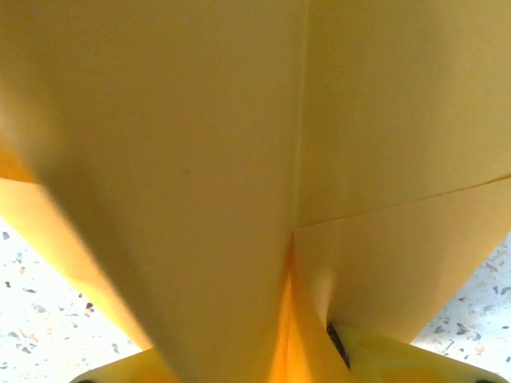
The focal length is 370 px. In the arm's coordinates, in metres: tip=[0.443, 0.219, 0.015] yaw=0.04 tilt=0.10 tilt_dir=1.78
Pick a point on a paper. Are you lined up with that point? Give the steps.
Paper: pixel (346, 109)
Where the gripper would land: (283, 337)
Error right in the picture: about 0.012 m
Error up in the picture: about 0.058 m
Picture right, in the arm's axes = (cos(yaw), sin(yaw)) = (cos(0.04), sin(0.04)) = (0.999, 0.040)
Picture up, in the arm's axes = (-sin(yaw), cos(yaw)) = (-0.040, 0.999)
Move = error right * picture right + error up * picture up = 0.012 * (0.999, 0.040) + 0.058 * (-0.040, 0.999) = (0.010, 0.058) m
Goal = tip + move = (0.443, 0.219) + (0.010, 0.058) = (0.453, 0.277) m
Distance to move = sqrt(0.010^2 + 0.058^2) = 0.059 m
Lined up (within 0.02 m)? 0.059 >= 0.02, so no
